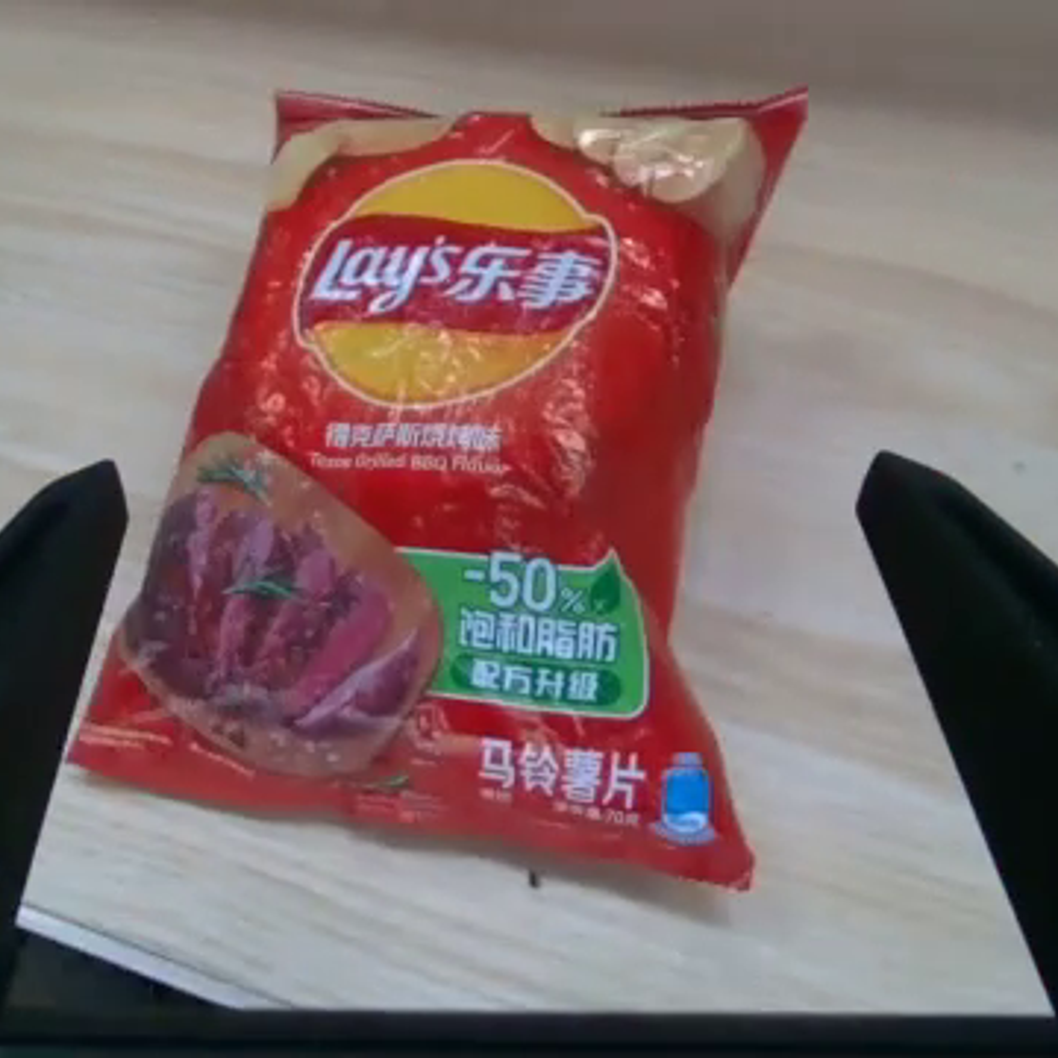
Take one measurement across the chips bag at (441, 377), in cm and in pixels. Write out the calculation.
Real size ≈ 20.5 cm
Edge pixels: (411, 832), (459, 116)
Apparent size = sqrt((459 - 411)^2 + (832 - 116)^2) = 718 px
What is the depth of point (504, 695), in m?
0.230
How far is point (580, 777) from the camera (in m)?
0.229
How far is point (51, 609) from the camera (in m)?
0.096
